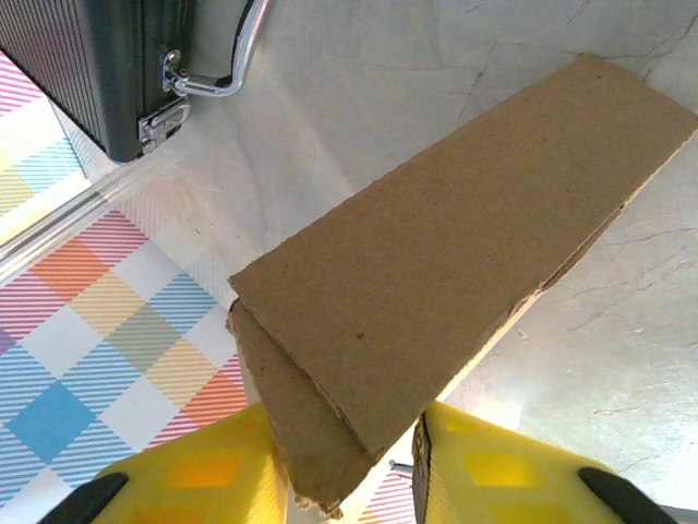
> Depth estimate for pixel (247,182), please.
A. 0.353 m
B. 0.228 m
A. 0.353 m
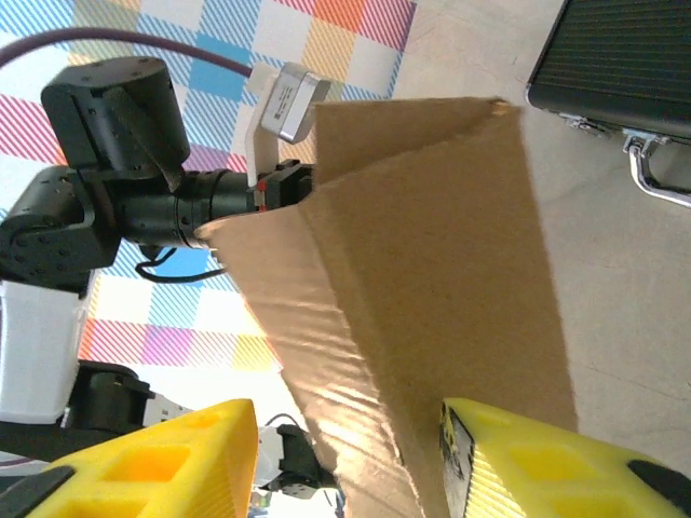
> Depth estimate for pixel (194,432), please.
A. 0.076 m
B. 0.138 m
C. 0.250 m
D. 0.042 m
A. 0.076 m
